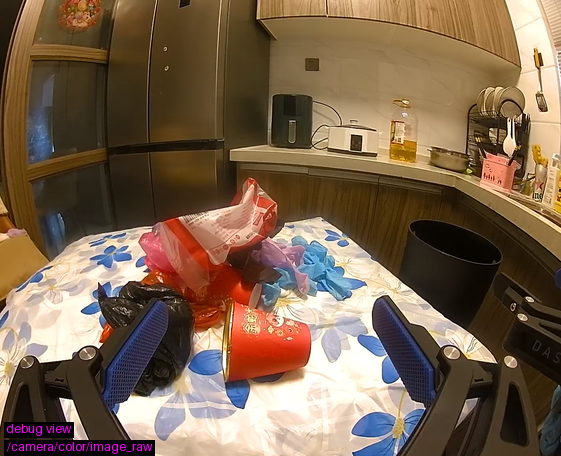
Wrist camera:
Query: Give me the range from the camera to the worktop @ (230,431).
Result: 6.5 in
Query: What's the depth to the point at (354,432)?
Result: 6.8 in
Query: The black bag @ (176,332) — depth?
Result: 8.3 in
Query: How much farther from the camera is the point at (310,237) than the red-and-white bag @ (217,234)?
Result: 13.9 in
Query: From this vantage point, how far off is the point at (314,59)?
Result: 51.1 in
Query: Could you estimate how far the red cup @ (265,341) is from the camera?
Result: 8.7 in
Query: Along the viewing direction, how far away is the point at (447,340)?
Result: 10.4 in
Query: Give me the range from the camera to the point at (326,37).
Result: 47.4 in
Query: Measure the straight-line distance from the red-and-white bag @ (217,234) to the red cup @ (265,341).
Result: 4.8 in
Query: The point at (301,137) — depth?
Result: 49.7 in
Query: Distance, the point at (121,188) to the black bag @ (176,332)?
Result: 47.9 in
